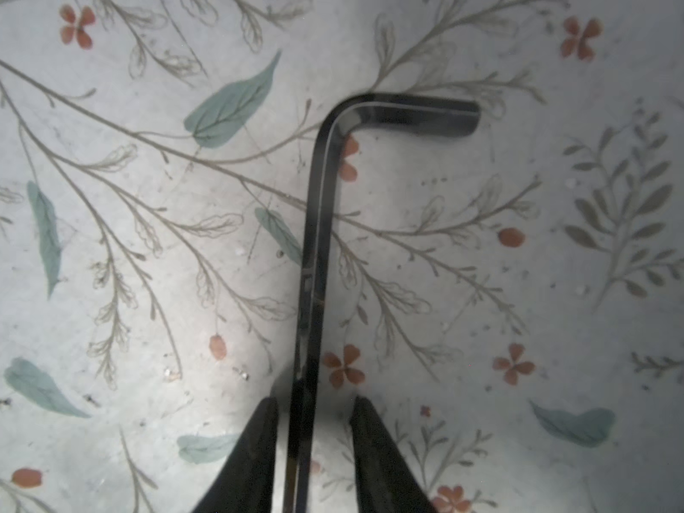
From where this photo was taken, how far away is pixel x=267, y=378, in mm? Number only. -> 95
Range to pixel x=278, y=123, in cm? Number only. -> 8.5
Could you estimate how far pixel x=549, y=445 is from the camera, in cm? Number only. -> 10.3
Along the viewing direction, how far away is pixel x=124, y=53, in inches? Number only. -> 3.2
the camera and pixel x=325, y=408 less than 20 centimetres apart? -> Yes
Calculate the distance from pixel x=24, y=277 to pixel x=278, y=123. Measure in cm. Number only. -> 9.7
